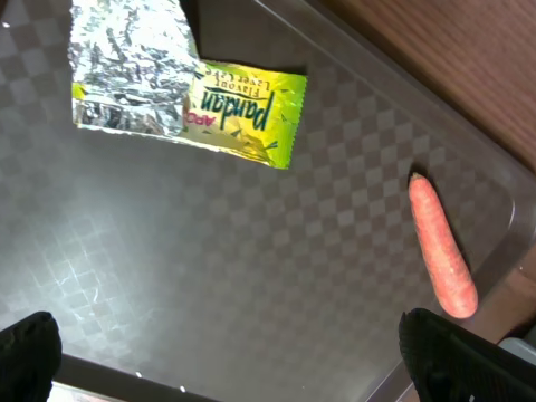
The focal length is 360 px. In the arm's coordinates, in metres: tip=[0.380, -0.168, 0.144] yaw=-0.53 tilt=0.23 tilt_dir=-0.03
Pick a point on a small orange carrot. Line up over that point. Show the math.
Small orange carrot: at (453, 286)
Going straight down, the gripper lands at: (179, 175)
Offset right in the picture ≈ 0.208 m
Offset up in the picture ≈ -0.092 m
Picture right, in the arm's axes = (cos(yaw), sin(yaw)) = (cos(-0.53), sin(-0.53)) = (0.863, -0.506)
Picture up, in the arm's axes = (-sin(yaw), cos(yaw)) = (0.506, 0.863)
Move = offset right · picture right + offset up · picture up = 0.208 · (0.863, -0.506) + (-0.092) · (0.506, 0.863) = (0.133, -0.185) m
Goal = tip + move = (0.380, -0.168) + (0.133, -0.185) = (0.513, -0.353) m
Length of the move = √(0.133² + (-0.185)²) = 0.228 m
Lined up already (within 0.02 m)? 0.228 ≥ 0.02, so no
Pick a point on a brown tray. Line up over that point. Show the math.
Brown tray: at (222, 271)
Going straight down, the gripper lands at: (179, 175)
Offset right in the picture ≈ 0.030 m
Offset up in the picture ≈ -0.074 m
Picture right, in the arm's axes = (cos(yaw), sin(yaw)) = (cos(-0.53), sin(-0.53)) = (0.863, -0.506)
Picture up, in the arm's axes = (-sin(yaw), cos(yaw)) = (0.506, 0.863)
Move = offset right · picture right + offset up · picture up = 0.030 · (0.863, -0.506) + (-0.074) · (0.506, 0.863) = (-0.012, -0.079) m
Goal = tip + move = (0.380, -0.168) + (-0.012, -0.079) = (0.368, -0.247) m
Length of the move = √((-0.012)² + (-0.079)²) = 0.080 m
Lined up already (within 0.02 m)? 0.080 ≥ 0.02, so no
